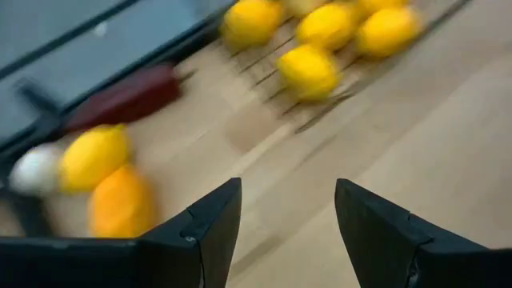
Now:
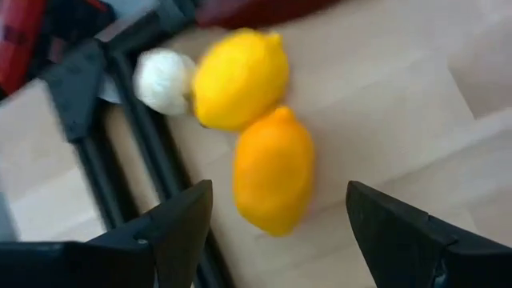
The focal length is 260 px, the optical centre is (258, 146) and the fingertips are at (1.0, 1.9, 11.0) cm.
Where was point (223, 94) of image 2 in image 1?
[81, 165]
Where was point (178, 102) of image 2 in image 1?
[49, 181]
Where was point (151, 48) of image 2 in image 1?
[28, 150]
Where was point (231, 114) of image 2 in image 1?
[88, 177]
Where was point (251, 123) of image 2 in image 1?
[103, 179]
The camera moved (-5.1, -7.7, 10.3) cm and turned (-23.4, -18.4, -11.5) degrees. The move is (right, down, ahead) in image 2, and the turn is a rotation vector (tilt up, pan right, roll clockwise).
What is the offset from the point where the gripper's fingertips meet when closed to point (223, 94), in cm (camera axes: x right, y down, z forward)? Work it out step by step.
In image 1: (81, 165)
Lens distortion: small
With the camera's turn undone = (81, 165) rotated by (23.4, 18.4, 11.5) degrees = (186, 34)
Parallax in y = 34 - 94 = -60 px
Pixels from centre = 34 - 146 = -112 px
Depth = (focal length * move down - pixels from centre * move ahead) / parallax = (260 * (-7.7) - (-112) * 10.3) / (-60) = (-2002 - (-1153.6)) / (-60) = -848.4 / (-60) = 14.1 cm
Right of the camera = (x - centre x) * depth / focal length = (223 - 258) * 14.1 / 260 = -1.9 cm
Down from the camera = (y - centre y) * depth / focal length = (94 - 146) * 14.1 / 260 = -2.8 cm
Offset = (right, down, depth) - fingertips = (-1.9, -2.8, 14.1) - (1.0, 1.9, 11.0) = (-2.9, -4.7, 3.1) cm
Between the fingers? no
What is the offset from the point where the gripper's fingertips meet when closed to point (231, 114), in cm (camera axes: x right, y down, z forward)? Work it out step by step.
In image 1: (88, 177)
Lens distortion: small
With the camera's turn undone = (88, 177) rotated by (23.4, 18.4, 11.5) degrees = (192, 47)
Parallax in y = 47 - 114 = -67 px
Pixels from centre = 47 - 146 = -99 px
Depth = (focal length * move down - pixels from centre * move ahead) / parallax = (260 * (-7.7) - (-99) * 10.3) / (-67) = (-2002 - (-1019.7)) / (-67) = -982.3 / (-67) = 14.7 cm
Right of the camera = (x - centre x) * depth / focal length = (231 - 258) * 14.7 / 260 = -1.5 cm
Down from the camera = (y - centre y) * depth / focal length = (114 - 146) * 14.7 / 260 = -1.8 cm
Offset = (right, down, depth) - fingertips = (-1.5, -1.8, 14.7) - (1.0, 1.9, 11.0) = (-2.5, -3.7, 3.7) cm
Between the fingers? no
